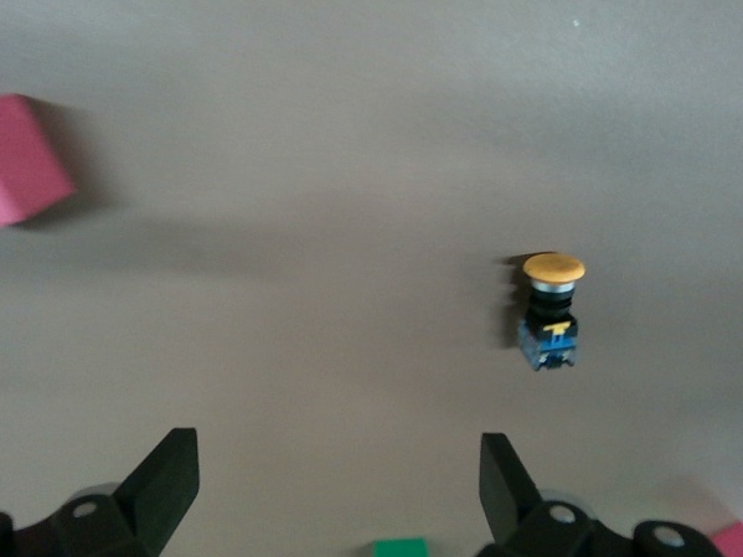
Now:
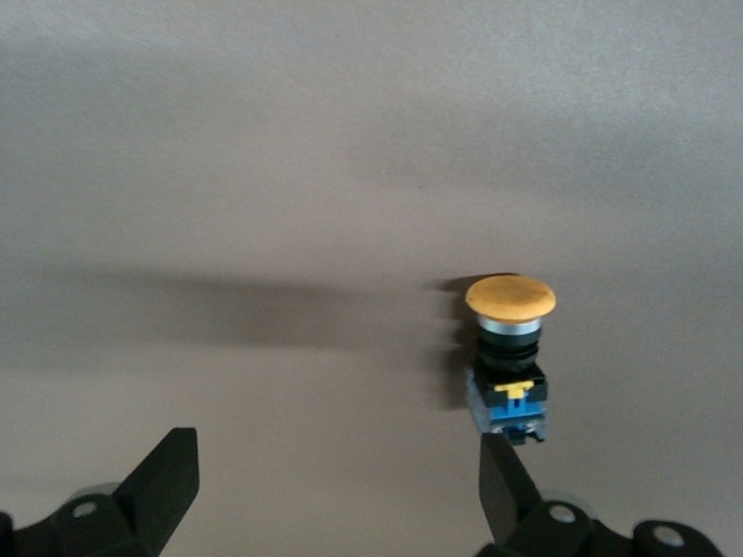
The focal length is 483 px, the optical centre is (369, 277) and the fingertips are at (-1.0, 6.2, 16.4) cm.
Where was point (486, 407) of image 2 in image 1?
[536, 342]
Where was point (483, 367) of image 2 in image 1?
[533, 315]
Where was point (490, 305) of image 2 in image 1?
[541, 273]
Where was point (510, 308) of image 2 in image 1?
[556, 274]
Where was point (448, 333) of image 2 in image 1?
[508, 293]
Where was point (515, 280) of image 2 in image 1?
[556, 257]
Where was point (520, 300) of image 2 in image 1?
[561, 269]
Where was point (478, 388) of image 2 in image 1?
[530, 329]
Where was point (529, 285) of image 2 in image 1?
[566, 260]
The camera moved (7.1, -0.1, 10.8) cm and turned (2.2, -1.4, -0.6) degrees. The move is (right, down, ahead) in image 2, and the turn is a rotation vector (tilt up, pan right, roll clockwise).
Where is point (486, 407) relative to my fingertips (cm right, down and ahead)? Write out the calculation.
In image 1: (536, 342)
Lens distortion: small
With the camera's turn undone = (536, 342) rotated by (-2.2, 1.4, 0.6) degrees = (550, 363)
Disparity in x = 550 − 486 = 64 px
Pixels from centre = 550 − 369 = 181 px
Depth = (focal length × move right − pixels from centre × move ahead) / disparity = (483 × 7.1 − 181 × 10.8) / 64 = (3429.3 − 1954.8) / 64 = 1474.5 / 64 = 23.0 cm
Right of the camera = (x − centre x) × depth / focal length = (486 − 369) × 23.0 / 483 = 5.6 cm
Down from the camera = (y − centre y) × depth / focal length = (407 − 277) × 23.0 / 483 = 6.2 cm
From the fingertips = (right, down, depth) − fingertips = (5.6, 6.2, 23.0) − (-1.0, 6.2, 16.4) = (6.6, 0.0, 6.6) cm
If I closed now, would that point be between the fingertips? no
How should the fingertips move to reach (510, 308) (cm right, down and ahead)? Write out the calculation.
In image 1: (556, 274)
Lens distortion: small
With the camera's turn undone = (556, 274) rotated by (-2.2, 1.4, 0.6) degrees = (570, 295)
Disparity in x = 570 − 510 = 60 px
Pixels from centre = 570 − 369 = 201 px
Depth = (focal length × move right − pixels from centre × move ahead) / disparity = (483 × 7.1 − 201 × 10.8) / 60 = (3429.3 − 2170.8) / 60 = 1258.5 / 60 = 21.0 cm
Right of the camera = (x − centre x) × depth / focal length = (510 − 369) × 21.0 / 483 = 6.1 cm
Down from the camera = (y − centre y) × depth / focal length = (308 − 277) × 21.0 / 483 = 1.3 cm
From the fingertips = (right, down, depth) − fingertips = (6.1, 1.3, 21.0) − (-1.0, 6.2, 16.4) = (7.1, -4.9, 4.6) cm
If I closed now, would that point be between the fingertips? no
